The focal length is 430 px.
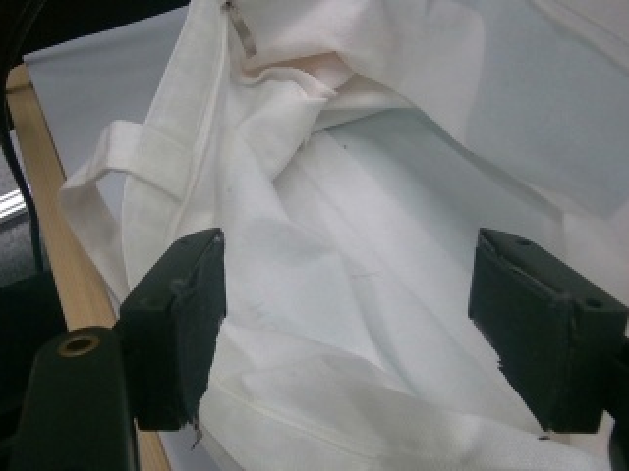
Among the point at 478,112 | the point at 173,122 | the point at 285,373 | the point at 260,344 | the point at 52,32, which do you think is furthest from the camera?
the point at 52,32

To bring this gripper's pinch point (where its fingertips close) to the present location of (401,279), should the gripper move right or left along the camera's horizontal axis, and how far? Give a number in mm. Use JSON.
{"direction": "right", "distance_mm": 41}

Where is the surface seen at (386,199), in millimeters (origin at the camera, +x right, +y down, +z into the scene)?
(46, -23, 277)

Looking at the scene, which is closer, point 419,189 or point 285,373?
point 285,373

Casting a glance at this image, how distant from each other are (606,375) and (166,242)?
166 millimetres

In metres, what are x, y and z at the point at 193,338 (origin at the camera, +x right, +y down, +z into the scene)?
(-0.023, 0.020, 0.082)

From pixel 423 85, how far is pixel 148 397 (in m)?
0.24

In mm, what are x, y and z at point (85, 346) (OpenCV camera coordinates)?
(-38, 19, 71)

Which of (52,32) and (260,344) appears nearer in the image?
(260,344)

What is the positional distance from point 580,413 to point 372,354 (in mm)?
127

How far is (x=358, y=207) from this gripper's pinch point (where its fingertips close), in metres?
0.16

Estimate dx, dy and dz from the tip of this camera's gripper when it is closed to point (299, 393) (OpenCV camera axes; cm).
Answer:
(-1.3, 4.8, 3.4)

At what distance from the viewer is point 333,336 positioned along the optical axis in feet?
0.66

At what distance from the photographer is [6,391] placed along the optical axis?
0.32 m

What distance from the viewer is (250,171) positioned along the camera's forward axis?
23.4 cm

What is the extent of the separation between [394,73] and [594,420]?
240mm

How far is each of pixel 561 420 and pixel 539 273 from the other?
0.087ft

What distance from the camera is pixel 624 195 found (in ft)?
0.58

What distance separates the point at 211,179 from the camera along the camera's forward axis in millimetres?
219

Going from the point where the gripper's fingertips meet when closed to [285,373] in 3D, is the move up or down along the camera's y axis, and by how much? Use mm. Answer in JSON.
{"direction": "down", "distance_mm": 43}

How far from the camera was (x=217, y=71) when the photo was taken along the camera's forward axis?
0.740ft

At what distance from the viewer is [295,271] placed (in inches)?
8.71

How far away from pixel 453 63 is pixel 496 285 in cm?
18.7

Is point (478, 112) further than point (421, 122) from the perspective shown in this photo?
No

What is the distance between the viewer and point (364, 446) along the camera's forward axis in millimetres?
130

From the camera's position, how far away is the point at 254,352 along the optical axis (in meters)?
0.17

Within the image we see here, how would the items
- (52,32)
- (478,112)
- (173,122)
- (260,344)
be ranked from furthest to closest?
1. (52,32)
2. (478,112)
3. (173,122)
4. (260,344)
